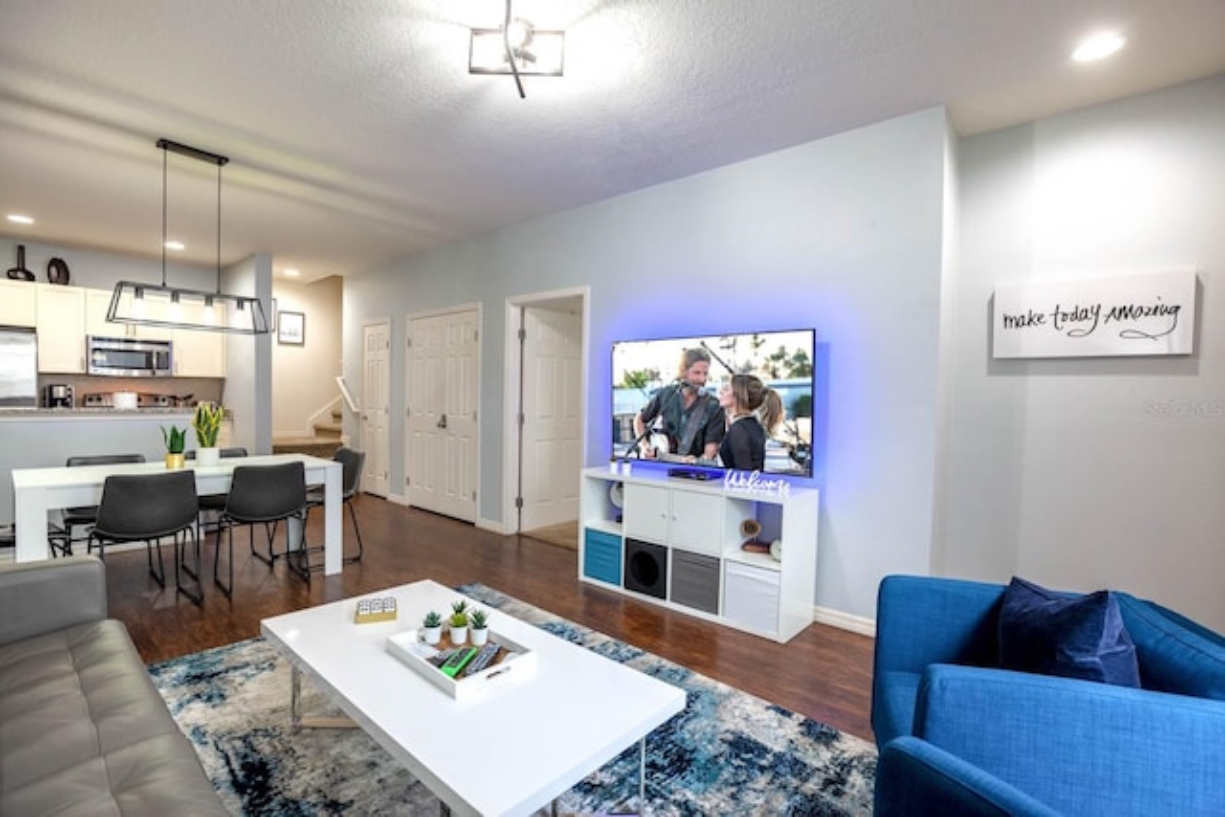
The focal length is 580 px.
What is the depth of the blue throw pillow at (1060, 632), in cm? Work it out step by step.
Edges: (996, 627), (1135, 648)
Physical span ≈ 32.8 cm
Span in the image = √((1135 - 996)² + (648 - 627)²) = 141 px
Depth = focal length × physical span / span in the image = 580 × 32.8 / 141 = 134.9 cm
